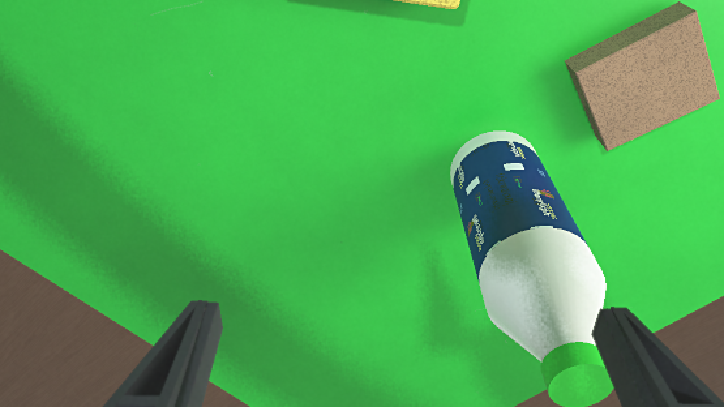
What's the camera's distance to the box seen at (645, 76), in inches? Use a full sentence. From the lens, the box seen at (645, 76) is about 14.4in away.
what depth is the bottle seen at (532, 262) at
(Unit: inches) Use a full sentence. Along the camera's viewing axis, the bottle seen at (532, 262) is 11.7in out.
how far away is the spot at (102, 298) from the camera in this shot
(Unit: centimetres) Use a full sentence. In this image, the depth of the spot at (102, 298) is roughly 49.3cm.
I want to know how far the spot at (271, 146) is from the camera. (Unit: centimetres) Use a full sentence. In this image, the depth of the spot at (271, 146) is roughly 41.6cm.
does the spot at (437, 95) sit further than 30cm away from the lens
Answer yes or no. yes
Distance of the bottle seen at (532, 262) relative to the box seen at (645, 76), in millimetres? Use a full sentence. The bottle seen at (532, 262) lies at a distance from the box seen at (645, 76) of about 159mm.
